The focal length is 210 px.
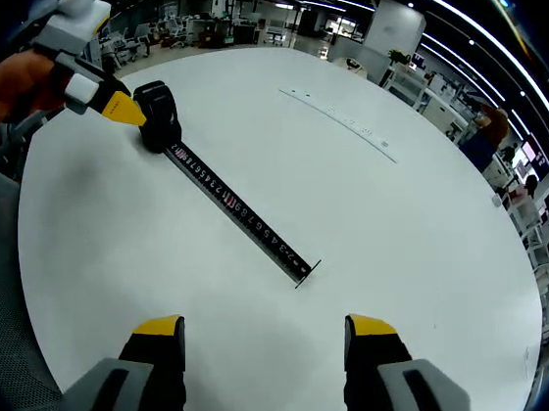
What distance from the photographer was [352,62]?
1167 millimetres

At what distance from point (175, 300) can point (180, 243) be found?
54mm

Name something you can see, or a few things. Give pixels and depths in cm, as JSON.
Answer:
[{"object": "end hook", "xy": [306, 270], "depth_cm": 17.1}]

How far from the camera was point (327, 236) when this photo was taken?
0.686 feet

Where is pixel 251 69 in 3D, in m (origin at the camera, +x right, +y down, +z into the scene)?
(-0.060, -0.382, 0.489)

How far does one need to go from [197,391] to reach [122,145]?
0.32m

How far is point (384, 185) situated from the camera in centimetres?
28.3

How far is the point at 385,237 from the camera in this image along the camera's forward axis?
224mm

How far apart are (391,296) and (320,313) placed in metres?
0.09

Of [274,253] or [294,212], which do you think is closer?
[274,253]

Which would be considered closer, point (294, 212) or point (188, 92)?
point (294, 212)

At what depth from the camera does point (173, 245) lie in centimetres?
17.1

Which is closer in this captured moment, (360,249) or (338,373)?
(338,373)

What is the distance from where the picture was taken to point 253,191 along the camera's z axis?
0.23 m

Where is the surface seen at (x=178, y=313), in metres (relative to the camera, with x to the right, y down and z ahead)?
(-0.077, 0.086, 0.138)

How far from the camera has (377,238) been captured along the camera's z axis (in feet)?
0.72

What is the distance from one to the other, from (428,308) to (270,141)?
30.8 centimetres

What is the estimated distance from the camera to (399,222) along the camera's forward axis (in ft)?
0.80
